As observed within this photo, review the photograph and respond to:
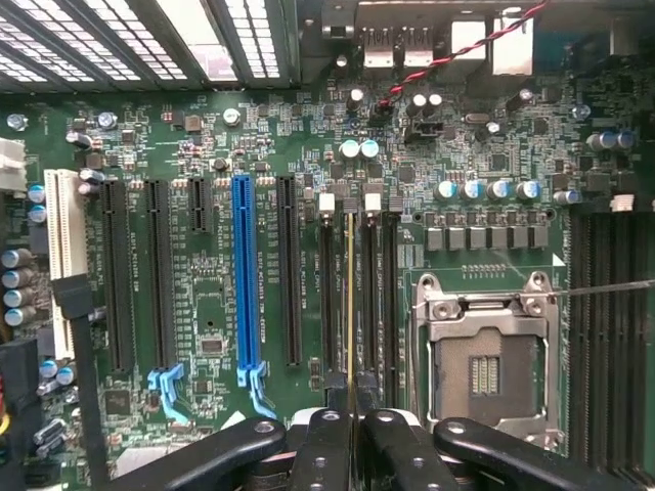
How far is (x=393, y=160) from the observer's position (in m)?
0.196

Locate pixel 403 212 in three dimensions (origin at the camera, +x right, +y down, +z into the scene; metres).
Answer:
(0.038, -0.019, 0.197)

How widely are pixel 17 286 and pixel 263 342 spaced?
0.118 meters

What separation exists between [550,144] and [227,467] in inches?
7.88

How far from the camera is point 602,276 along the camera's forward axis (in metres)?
0.199

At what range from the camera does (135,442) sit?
0.653 feet

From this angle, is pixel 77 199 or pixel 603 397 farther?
pixel 603 397

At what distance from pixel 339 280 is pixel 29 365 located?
0.151 meters

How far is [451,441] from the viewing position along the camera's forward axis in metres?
0.094

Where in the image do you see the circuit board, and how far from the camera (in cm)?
(205, 153), 19.3 cm

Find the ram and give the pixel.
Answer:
(352, 296)

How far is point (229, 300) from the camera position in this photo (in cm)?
19.7

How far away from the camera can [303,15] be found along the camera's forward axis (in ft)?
0.523

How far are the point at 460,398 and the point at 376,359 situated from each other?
0.153 ft

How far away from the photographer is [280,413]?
0.657 ft

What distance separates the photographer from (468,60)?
0.169m

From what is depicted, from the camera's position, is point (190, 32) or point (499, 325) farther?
point (499, 325)

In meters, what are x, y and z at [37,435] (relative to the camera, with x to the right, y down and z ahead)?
(-0.135, 0.086, 0.186)

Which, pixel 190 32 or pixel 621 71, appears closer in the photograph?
pixel 190 32
